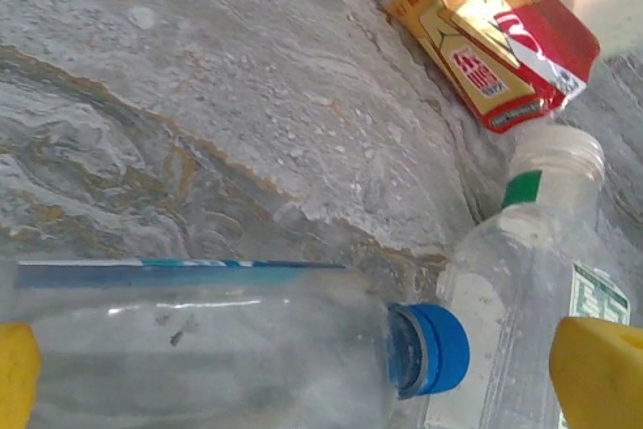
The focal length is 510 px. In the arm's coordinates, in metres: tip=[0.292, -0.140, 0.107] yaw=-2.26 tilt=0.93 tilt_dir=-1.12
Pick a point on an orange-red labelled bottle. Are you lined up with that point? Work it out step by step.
Orange-red labelled bottle: pixel (487, 39)
Going straight down, the gripper lands at: (155, 353)
Offset right in the image ≈ 0.124 m
Offset up in the image ≈ 0.134 m
Image right, in the arm's axes = (cos(yaw), sin(yaw)) = (cos(-2.26), sin(-2.26)) = (-0.636, -0.772)
Image up, in the arm's axes = (-sin(yaw), cos(yaw)) = (0.772, -0.636)
Move = offset right * image right + offset up * image up = 0.124 * (-0.636, -0.772) + 0.134 * (0.772, -0.636) = (0.025, -0.181) m
Target = tip + move = (0.292, -0.140) + (0.025, -0.181) = (0.317, -0.321) m
Length of the move = sqrt(0.025^2 + (-0.181)^2) = 0.183 m
Lined up (within 0.02 m)? 0.183 >= 0.02, so no
